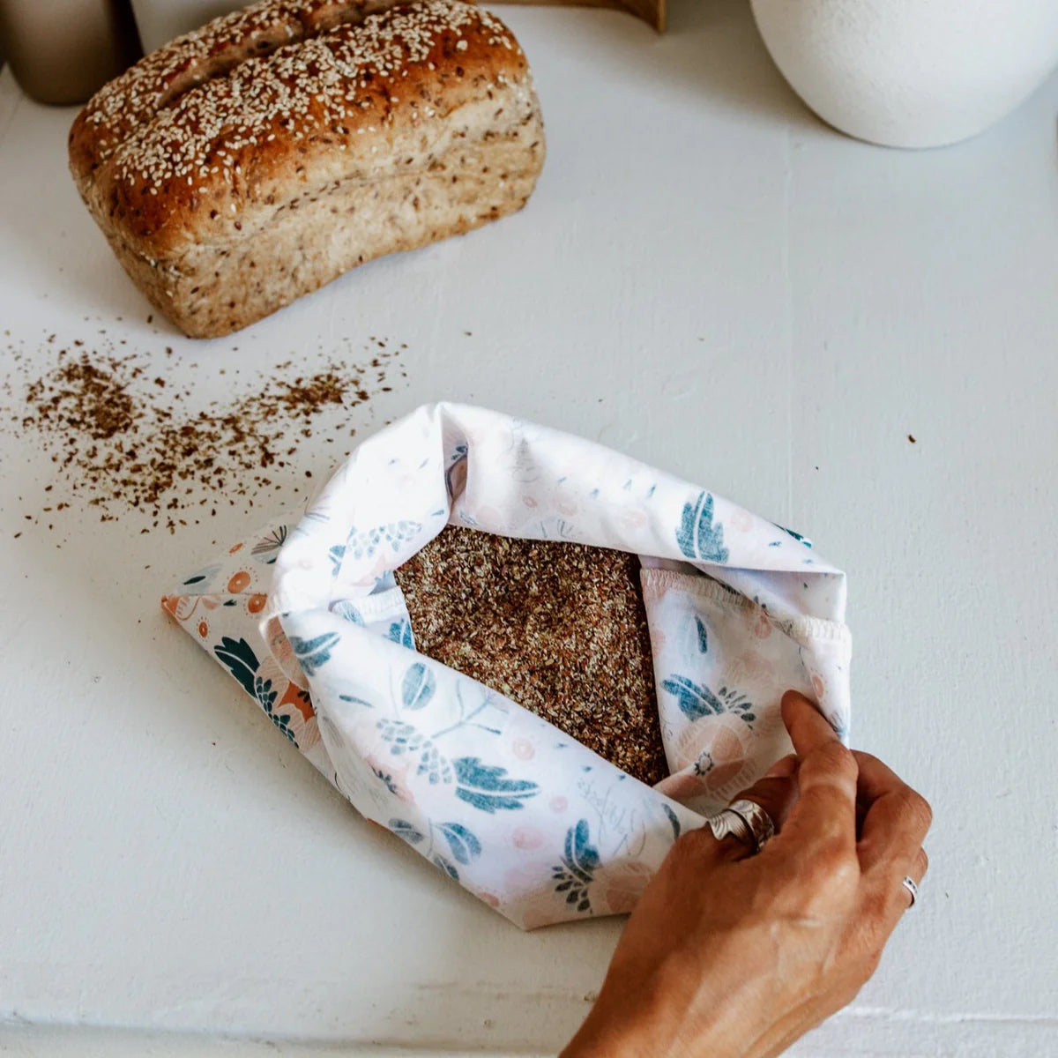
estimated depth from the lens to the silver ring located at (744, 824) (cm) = 63.0
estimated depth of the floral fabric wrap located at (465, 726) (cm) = 65.1
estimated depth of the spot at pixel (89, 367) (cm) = 87.6
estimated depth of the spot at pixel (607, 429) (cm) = 83.7
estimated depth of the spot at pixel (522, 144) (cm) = 91.3
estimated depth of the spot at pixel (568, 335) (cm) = 88.3
